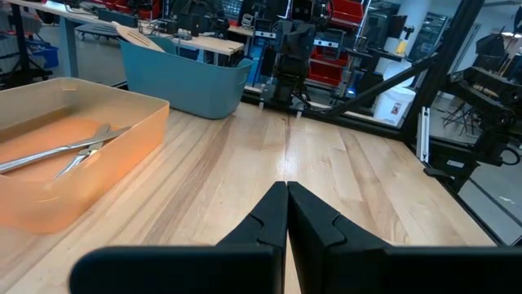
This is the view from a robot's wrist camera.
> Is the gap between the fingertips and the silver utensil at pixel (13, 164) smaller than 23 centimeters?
no
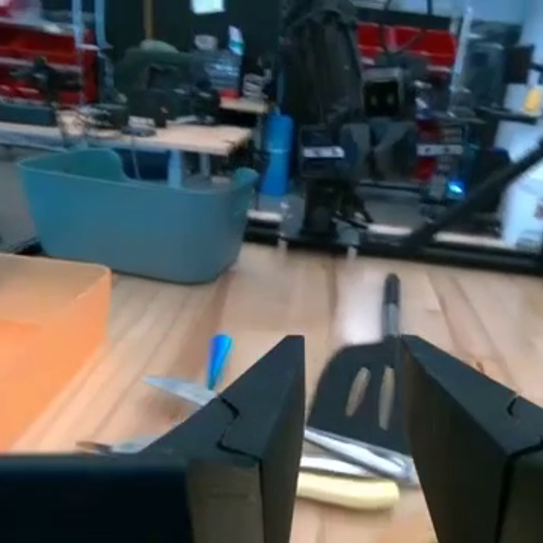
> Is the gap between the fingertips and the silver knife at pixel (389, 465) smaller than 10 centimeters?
no
